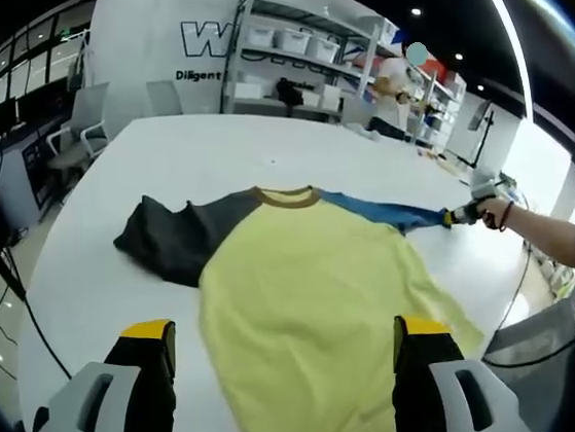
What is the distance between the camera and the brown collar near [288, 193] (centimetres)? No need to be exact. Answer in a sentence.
The brown collar near [288, 193] is at a depth of 41 centimetres.
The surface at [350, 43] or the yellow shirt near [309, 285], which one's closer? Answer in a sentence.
Weighing the yellow shirt near [309, 285] against the surface at [350, 43] for camera distance, the nearer is the yellow shirt near [309, 285].
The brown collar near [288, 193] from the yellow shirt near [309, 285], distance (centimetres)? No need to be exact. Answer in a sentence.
The actual distance between the brown collar near [288, 193] and the yellow shirt near [309, 285] is close to 20 centimetres.
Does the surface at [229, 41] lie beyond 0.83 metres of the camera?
yep
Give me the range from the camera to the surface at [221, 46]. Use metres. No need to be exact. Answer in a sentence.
Relative to the camera, the surface at [221, 46] sits at a depth of 1.85 metres.
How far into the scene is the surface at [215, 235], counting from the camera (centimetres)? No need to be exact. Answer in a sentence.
The distance between the lens and the surface at [215, 235] is 28 centimetres.
